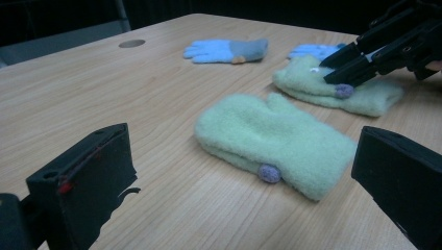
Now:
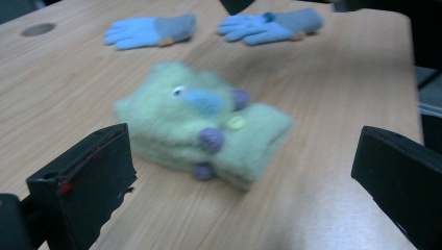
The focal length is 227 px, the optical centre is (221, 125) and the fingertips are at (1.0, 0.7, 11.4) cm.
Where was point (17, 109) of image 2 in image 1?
[105, 99]
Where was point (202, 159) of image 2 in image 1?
[272, 160]
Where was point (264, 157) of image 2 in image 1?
[336, 176]
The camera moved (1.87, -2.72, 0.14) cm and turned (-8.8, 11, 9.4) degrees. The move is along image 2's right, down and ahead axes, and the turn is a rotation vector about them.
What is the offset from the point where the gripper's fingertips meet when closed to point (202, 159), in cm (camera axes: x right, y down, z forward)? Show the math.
In image 1: (272, 160)
Lens distortion: small
Corrected for the turn = (272, 160) rotated by (8.8, -11, -9.4) degrees = (229, 120)
Shift in y = 120 - 159 = -39 px
Pixels from centre = 120 - 125 = -5 px
Depth = (focal length * move down - pixels from centre * move ahead) / shift = (227 * (-2.72) - (-5) * 0.14) / (-39) = (-617.44 - (-0.7)) / (-39) = -616.74 / (-39) = 15.8 cm
Right of the camera = (x - centre x) * depth / focal length = (202 - 221) * 15.8 / 227 = -1.3 cm
Down from the camera = (y - centre y) * depth / focal length = (159 - 125) * 15.8 / 227 = 2.4 cm
Offset = (right, down, depth) - fingertips = (-1.3, 2.4, 15.8) - (1.0, 0.7, 11.4) = (-2.3, 1.7, 4.4) cm
Between the fingers? no
